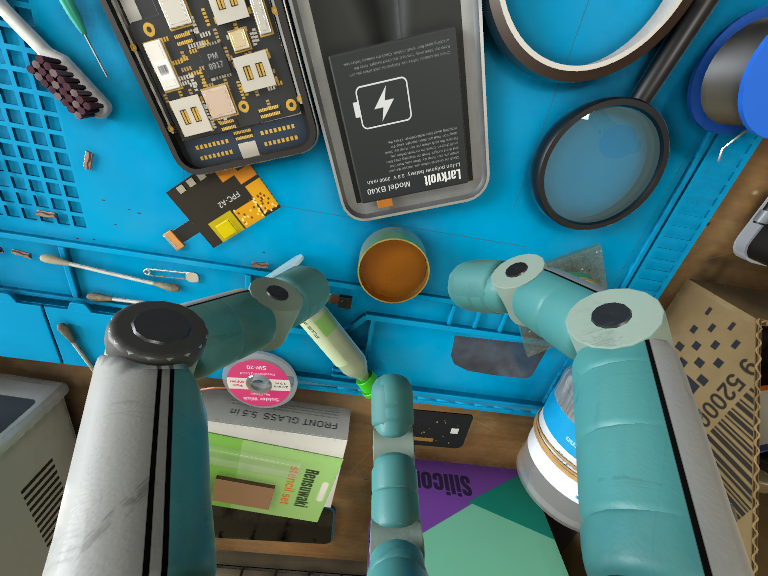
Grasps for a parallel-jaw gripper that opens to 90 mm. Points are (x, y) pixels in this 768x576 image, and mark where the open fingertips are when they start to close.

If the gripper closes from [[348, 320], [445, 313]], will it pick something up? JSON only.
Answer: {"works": false, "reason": "misses"}

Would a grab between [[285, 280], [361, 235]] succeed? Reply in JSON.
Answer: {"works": false, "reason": "finger_hits_object"}

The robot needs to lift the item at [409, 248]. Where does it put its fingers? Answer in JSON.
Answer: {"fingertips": [[340, 264], [446, 257]]}

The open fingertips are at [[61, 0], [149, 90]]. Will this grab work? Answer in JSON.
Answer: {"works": false, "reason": "misses"}

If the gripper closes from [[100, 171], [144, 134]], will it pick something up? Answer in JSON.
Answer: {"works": false, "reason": "misses"}

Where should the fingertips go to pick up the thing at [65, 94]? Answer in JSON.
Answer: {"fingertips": [[57, 112], [98, 64]]}

